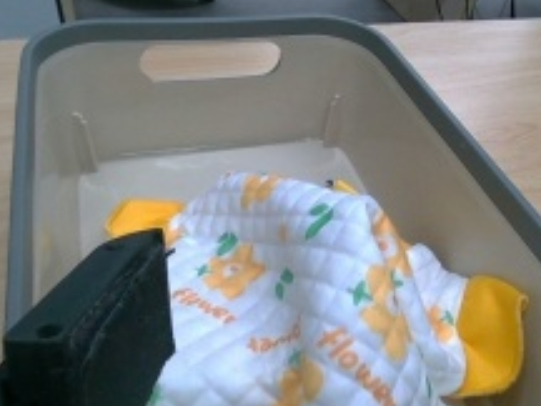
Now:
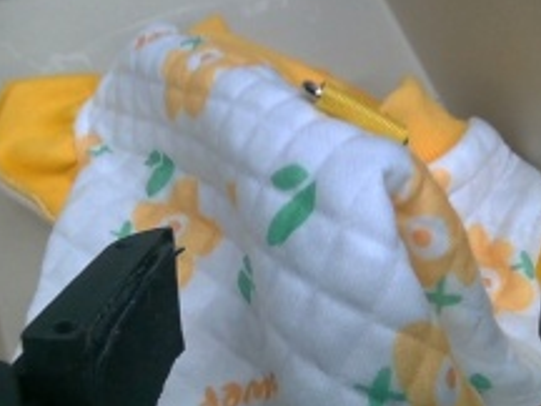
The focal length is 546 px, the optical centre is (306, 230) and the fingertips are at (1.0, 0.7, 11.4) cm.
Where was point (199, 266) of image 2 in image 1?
[248, 288]
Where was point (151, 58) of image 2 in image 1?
[235, 180]
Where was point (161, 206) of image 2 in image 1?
[226, 261]
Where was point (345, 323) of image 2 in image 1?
[344, 261]
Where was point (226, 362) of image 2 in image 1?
[263, 329]
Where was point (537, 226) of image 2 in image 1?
[455, 300]
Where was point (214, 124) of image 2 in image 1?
[275, 199]
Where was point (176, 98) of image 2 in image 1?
[250, 196]
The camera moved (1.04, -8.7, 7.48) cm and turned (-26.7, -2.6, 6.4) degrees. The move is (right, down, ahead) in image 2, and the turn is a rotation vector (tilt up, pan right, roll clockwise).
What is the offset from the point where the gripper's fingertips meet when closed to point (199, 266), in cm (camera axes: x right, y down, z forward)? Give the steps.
Match in image 1: (248, 288)
Lens distortion: small
Corrected for the turn = (248, 288) rotated by (26.7, 2.6, -6.4) degrees = (263, 30)
Parallax in y = 30 - 266 = -236 px
Pixels from centre = 30 - 230 = -200 px
Depth = (focal length * move down - pixels from centre * move ahead) / parallax = (546 * (-8.7) - (-200) * 7.48) / (-236) = (-4750.2 - (-1496)) / (-236) = -3254.2 / (-236) = 13.8 cm
Right of the camera = (x - centre x) * depth / focal length = (199 - 306) * 13.8 / 546 = -2.7 cm
Down from the camera = (y - centre y) * depth / focal length = (266 - 230) * 13.8 / 546 = 0.9 cm
Offset = (right, down, depth) - fingertips = (-2.7, 0.9, 13.8) - (1.0, 0.7, 11.4) = (-3.7, 0.2, 2.4) cm
Is that point where the fingertips would close? no
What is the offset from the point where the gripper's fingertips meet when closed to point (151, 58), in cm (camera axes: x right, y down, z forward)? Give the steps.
Match in image 1: (235, 180)
Lens distortion: small
Corrected for the turn = (235, 180) rotated by (26.7, 2.6, -6.4) degrees = (229, -99)
Parallax in y = -99 - 58 = -157 px
Pixels from centre = -99 - 230 = -329 px
Depth = (focal length * move down - pixels from centre * move ahead) / parallax = (546 * (-8.7) - (-329) * 7.48) / (-157) = (-4750.2 - (-2460.92)) / (-157) = -2289.28 / (-157) = 14.6 cm
Right of the camera = (x - centre x) * depth / focal length = (151 - 306) * 14.6 / 546 = -4.1 cm
Down from the camera = (y - centre y) * depth / focal length = (58 - 230) * 14.6 / 546 = -4.6 cm
Offset = (right, down, depth) - fingertips = (-4.1, -4.6, 14.6) - (1.0, 0.7, 11.4) = (-5.1, -5.3, 3.2) cm
Is that point where the fingertips would close? no
